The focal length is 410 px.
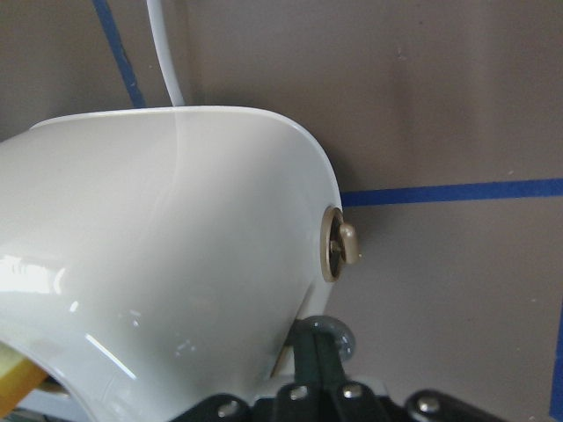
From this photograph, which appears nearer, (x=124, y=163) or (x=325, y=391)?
(x=325, y=391)

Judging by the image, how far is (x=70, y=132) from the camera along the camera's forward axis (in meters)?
0.22

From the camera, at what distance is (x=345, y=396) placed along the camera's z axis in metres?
0.11

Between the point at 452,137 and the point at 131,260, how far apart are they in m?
0.16

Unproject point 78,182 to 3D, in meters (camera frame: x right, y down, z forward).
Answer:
(-0.083, -0.010, 0.161)

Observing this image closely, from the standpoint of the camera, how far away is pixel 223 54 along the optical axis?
0.22m

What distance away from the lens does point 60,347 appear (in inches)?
4.50

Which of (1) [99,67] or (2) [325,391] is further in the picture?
(1) [99,67]

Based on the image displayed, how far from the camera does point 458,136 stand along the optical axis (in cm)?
20.6

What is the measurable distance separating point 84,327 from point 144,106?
0.18m

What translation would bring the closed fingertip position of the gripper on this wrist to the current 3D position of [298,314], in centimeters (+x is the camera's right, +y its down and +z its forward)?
(-0.6, -1.5, 1.4)

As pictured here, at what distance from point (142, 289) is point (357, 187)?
0.491ft

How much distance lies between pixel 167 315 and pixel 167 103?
16.6 centimetres

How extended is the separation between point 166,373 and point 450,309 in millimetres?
201

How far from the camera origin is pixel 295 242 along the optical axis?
176 mm

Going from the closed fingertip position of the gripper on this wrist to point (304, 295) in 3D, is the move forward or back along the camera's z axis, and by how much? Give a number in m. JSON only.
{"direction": "forward", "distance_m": 0.019}

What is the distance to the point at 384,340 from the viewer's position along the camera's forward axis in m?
0.29

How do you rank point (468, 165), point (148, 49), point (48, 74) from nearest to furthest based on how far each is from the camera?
point (468, 165)
point (148, 49)
point (48, 74)

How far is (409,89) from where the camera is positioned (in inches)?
7.94

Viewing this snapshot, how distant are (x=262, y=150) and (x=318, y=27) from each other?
2.83 inches

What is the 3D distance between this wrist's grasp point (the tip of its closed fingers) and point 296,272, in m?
0.04

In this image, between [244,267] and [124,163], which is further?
[124,163]

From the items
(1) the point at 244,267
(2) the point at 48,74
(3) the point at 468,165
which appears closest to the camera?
(1) the point at 244,267

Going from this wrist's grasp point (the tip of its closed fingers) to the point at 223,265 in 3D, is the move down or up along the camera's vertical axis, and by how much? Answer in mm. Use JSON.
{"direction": "up", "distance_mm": 40}

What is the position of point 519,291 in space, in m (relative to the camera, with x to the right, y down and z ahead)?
(0.138, 0.049, 0.240)

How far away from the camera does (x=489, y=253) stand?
23.3 cm

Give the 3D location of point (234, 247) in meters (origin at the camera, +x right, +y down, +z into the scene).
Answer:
(-0.019, 0.014, 0.147)
